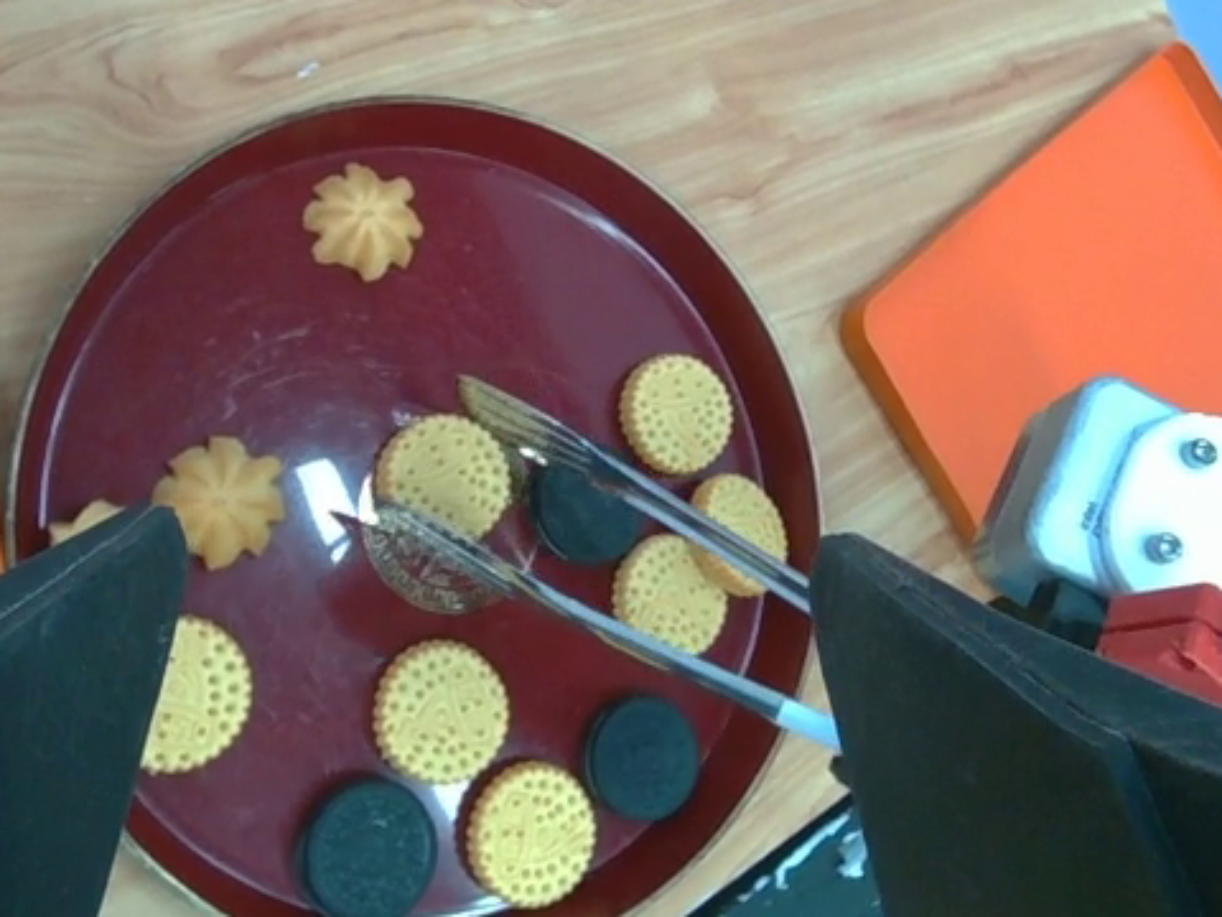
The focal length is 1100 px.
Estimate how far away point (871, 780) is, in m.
0.123
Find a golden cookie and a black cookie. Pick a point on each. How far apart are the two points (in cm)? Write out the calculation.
Golden cookie: pixel (441, 691), depth ~ 37.9 cm
Black cookie: pixel (367, 849), depth ~ 35.7 cm
Gap in the image plane ~ 5.2 cm
Depth gap = 37.9 - 35.7 = 2.2 cm
Straight-line distance = sqrt(gap in the image plane**2 + depth gap**2) = sqrt(5.2**2 + 2.2**2) = 5.6 cm
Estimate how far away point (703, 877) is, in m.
0.426
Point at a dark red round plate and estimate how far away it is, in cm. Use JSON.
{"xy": [225, 340], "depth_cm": 37.8}
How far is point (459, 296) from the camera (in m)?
0.418
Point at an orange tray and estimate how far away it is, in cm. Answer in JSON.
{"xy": [1123, 266], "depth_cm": 58.3}
